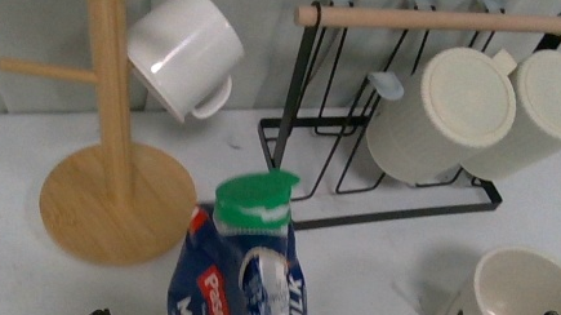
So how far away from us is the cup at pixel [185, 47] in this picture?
roughly 33.6 centimeters

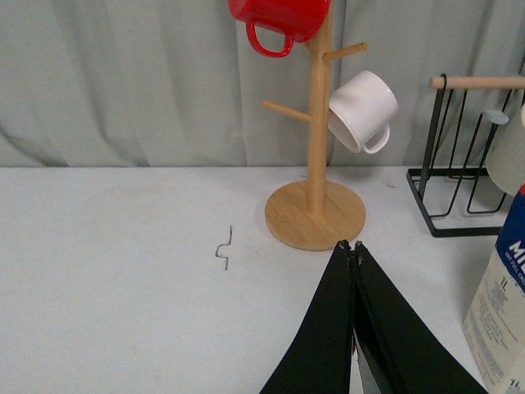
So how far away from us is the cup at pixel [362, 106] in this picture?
roughly 43.1 centimeters

